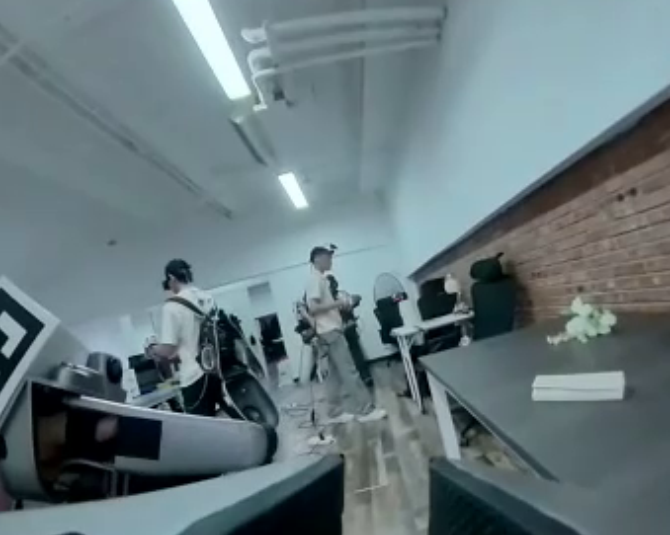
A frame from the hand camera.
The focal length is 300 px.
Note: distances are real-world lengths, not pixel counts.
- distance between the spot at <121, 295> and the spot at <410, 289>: 5.48 m.
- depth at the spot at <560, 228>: 1.29 m.
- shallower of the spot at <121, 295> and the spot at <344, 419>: The spot at <344, 419>.
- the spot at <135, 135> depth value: 2.88 m.
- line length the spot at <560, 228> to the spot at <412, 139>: 2.10 m.
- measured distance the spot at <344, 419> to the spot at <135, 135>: 3.61 m.
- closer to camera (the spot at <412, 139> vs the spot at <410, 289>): The spot at <412, 139>.
